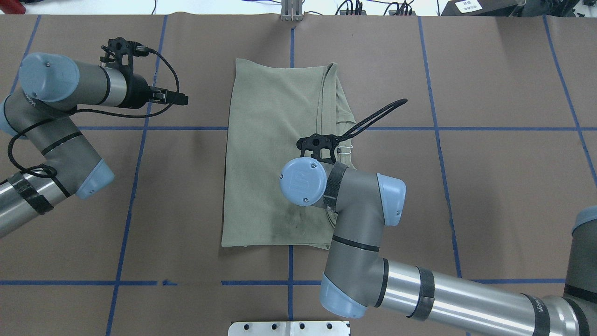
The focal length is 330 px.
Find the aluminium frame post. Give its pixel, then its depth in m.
(291, 10), 0.991 m
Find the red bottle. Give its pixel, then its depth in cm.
(9, 7), 111.8 cm
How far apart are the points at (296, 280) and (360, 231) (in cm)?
33.4
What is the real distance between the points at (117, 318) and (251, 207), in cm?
38.0
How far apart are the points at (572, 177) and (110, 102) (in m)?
1.11
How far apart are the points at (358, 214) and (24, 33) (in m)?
1.17
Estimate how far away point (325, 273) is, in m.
0.51
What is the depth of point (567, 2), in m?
1.12
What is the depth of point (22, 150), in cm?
86.1
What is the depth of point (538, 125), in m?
0.90
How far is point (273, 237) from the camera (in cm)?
78.1
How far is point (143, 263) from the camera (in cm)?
76.7
